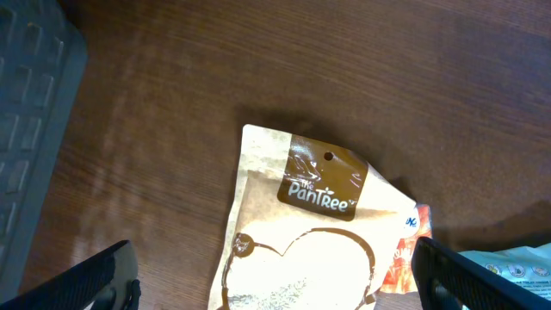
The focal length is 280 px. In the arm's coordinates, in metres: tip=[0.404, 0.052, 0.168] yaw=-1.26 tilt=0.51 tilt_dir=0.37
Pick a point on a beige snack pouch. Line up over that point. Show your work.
Beige snack pouch: at (314, 231)
Going straight down, the gripper lands at: (281, 202)
Gap right in the image ≈ 0.030 m
Gap up in the image ≈ -0.024 m
Image right, in the arm's axes = (cos(yaw), sin(yaw)) = (cos(-1.26), sin(-1.26)) = (0.306, -0.952)
Image up, in the arm's axes = (-sin(yaw), cos(yaw)) = (0.952, 0.306)
Move = gap right * image right + gap up * image up = 0.030 * (0.306, -0.952) + (-0.024) * (0.952, 0.306) = (-0.014, -0.036) m
New position = tip + move = (0.404, 0.052) + (-0.014, -0.036) = (0.390, 0.016) m
Length of the move = sqrt((-0.014)^2 + (-0.036)^2) = 0.039 m
Already lined up (within 0.02 m)? 0.039 >= 0.02, so no
